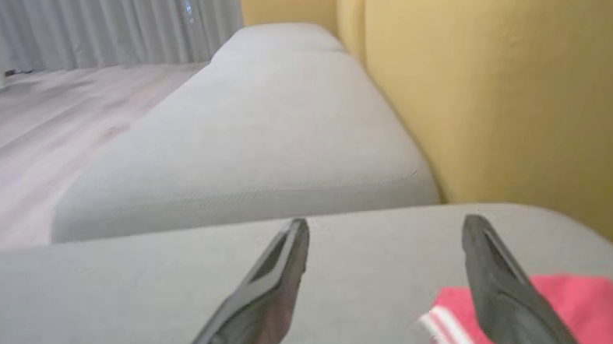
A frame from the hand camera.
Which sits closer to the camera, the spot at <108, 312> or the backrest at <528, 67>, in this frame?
the spot at <108, 312>
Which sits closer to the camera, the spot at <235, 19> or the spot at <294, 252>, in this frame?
the spot at <294, 252>
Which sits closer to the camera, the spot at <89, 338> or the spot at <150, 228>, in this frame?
the spot at <89, 338>
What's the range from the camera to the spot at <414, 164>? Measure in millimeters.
593 mm
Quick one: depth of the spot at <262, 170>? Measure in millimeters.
581 mm
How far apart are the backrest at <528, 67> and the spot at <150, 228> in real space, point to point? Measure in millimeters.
524 mm
